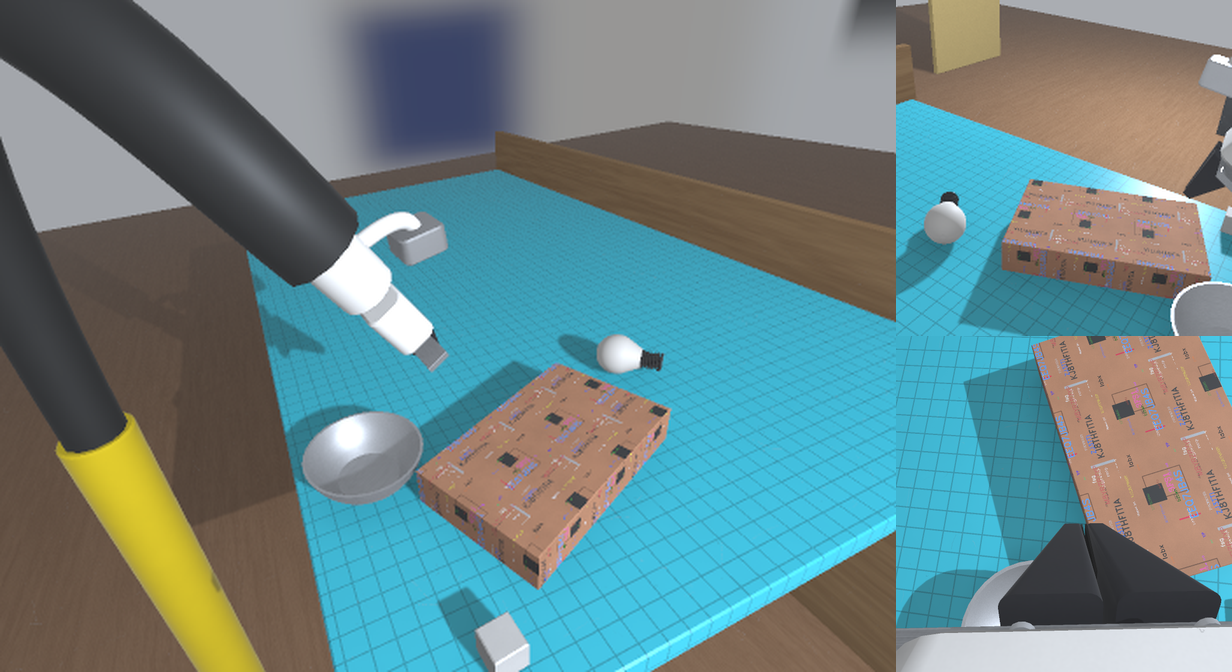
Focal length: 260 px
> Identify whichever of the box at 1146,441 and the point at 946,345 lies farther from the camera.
the point at 946,345
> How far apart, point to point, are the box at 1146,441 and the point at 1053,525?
12.0 centimetres
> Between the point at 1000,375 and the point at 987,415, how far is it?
5.2 centimetres
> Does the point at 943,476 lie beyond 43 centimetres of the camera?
no
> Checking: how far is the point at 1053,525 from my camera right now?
26.4 centimetres
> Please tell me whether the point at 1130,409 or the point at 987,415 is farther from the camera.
the point at 987,415
